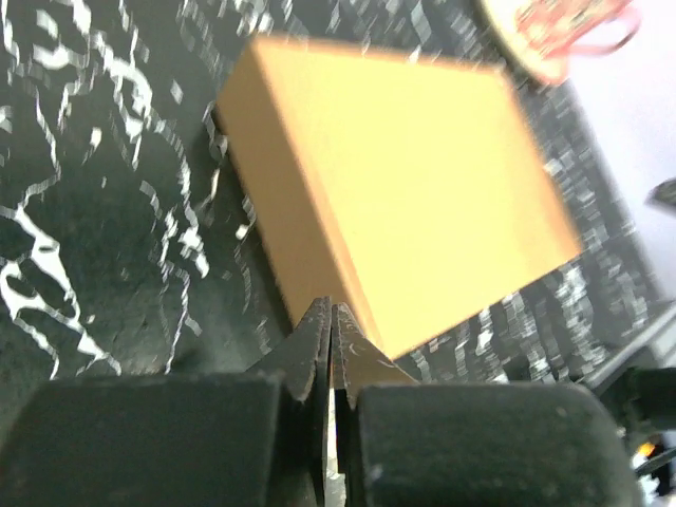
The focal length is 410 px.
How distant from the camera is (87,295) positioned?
18.9 cm

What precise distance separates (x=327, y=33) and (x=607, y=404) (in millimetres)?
447

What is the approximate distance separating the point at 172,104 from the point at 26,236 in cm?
11.1

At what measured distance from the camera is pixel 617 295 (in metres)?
0.523

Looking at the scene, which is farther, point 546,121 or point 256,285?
point 546,121

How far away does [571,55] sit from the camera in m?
0.703

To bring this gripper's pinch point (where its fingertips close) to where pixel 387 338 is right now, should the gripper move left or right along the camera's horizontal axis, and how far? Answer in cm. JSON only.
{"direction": "right", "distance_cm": 2.5}

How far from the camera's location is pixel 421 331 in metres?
0.217

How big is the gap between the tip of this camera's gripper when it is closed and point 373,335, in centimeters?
5.5

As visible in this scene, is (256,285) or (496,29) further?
(496,29)

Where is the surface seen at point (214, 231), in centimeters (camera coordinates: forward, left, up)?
(23.6, 7.1, 1.5)

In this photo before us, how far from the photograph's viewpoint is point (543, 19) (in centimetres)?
55.2

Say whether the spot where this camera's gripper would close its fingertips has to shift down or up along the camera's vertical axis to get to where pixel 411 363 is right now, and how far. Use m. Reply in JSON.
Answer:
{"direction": "down", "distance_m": 0.056}

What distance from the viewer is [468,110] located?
1.026ft

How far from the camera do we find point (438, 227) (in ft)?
0.824

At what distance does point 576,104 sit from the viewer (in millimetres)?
665

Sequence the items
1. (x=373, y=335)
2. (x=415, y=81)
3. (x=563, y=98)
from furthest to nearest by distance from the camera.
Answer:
(x=563, y=98), (x=415, y=81), (x=373, y=335)

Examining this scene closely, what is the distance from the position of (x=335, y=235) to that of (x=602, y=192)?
0.566 meters

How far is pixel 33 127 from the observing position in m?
0.199

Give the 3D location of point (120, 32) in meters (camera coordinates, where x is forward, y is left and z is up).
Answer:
(0.241, 0.130, 0.133)

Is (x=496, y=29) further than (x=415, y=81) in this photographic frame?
Yes

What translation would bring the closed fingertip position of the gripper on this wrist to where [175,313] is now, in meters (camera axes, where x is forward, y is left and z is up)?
(0.060, 0.082, -0.009)

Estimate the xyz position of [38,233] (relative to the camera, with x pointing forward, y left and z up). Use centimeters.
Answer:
(18.6, 13.7, 1.1)

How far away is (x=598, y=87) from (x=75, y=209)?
2.594ft

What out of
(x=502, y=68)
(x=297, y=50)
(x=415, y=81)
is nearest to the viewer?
(x=297, y=50)

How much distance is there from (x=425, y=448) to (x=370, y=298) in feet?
0.569

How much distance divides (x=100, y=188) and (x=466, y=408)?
224 millimetres
